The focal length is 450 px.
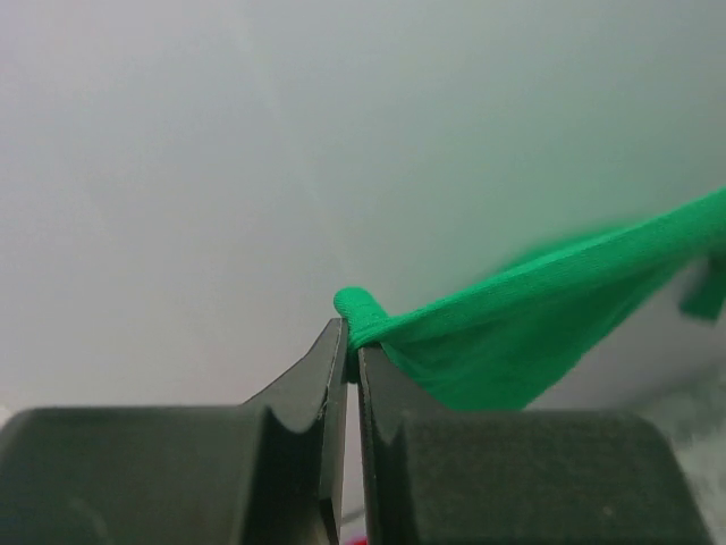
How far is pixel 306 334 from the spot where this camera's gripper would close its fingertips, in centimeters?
34.0

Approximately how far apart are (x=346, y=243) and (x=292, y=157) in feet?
0.324

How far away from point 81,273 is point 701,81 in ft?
2.047

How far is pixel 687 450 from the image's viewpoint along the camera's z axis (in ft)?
1.806

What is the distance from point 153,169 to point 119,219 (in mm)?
57

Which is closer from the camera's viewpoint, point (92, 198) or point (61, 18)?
point (61, 18)

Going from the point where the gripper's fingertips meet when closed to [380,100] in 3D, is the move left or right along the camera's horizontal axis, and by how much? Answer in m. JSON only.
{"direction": "right", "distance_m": 0.025}

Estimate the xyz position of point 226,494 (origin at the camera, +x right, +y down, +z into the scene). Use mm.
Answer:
(-9, 15, 30)

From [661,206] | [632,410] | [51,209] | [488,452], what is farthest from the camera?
[632,410]

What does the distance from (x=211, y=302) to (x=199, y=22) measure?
0.249 meters

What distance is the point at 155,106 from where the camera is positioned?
1.213 feet

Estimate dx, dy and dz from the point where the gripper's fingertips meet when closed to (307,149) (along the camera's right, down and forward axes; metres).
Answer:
(-0.040, -0.134, 0.255)

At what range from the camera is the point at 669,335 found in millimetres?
566

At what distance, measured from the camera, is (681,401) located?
1.986 ft

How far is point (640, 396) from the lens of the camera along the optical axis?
60.5cm

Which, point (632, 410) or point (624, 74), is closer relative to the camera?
point (624, 74)

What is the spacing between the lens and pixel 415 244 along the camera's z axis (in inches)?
18.04

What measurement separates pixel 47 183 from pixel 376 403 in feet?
1.357

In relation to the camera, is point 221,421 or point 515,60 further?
point 515,60

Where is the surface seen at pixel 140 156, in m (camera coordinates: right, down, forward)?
(-0.185, -0.104, 0.382)

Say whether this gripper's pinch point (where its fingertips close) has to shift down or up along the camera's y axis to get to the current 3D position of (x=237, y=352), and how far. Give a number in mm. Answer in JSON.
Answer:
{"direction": "down", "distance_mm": 63}

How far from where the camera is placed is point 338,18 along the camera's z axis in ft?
1.205

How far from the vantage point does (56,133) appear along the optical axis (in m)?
0.364

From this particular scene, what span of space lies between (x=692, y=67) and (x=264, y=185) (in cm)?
42.4

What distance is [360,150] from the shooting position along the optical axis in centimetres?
41.2

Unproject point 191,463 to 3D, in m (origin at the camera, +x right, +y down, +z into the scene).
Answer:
(-0.011, 0.013, 0.031)

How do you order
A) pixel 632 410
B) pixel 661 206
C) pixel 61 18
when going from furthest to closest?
pixel 632 410 → pixel 661 206 → pixel 61 18
